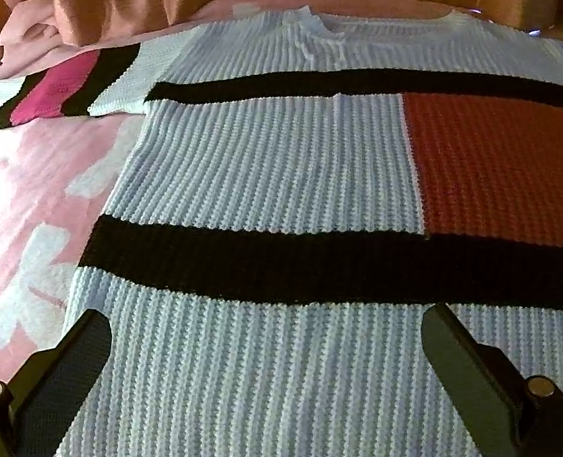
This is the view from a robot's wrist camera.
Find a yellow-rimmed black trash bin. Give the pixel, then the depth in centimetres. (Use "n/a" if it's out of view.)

n/a

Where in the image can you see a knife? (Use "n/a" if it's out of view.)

n/a

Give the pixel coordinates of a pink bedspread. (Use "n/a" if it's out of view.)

(18, 198)

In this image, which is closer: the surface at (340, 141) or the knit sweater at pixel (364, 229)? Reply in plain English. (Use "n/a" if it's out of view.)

The knit sweater at pixel (364, 229), I think.

